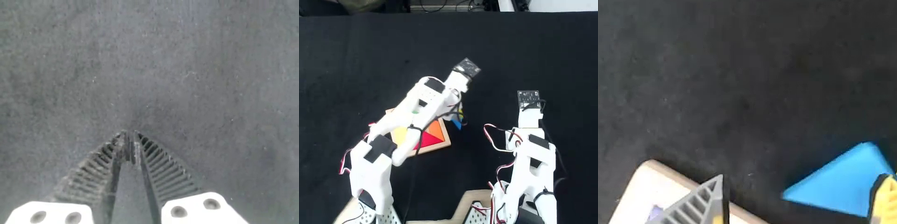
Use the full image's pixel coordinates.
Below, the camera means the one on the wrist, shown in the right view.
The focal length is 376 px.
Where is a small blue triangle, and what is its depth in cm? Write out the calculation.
Pixel: (838, 185)
Endpoints: (825, 164), (858, 216)
Size in the image = sqrt((858 - 825)^2 + (216 - 164)^2) = 62 px
Actual size: about 2.2 cm
Distance = focal length * actual size / size in the image = 376 * 2.2 / 62 = 13.3 cm
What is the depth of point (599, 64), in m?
0.135
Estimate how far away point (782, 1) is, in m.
0.124
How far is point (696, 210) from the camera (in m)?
0.108
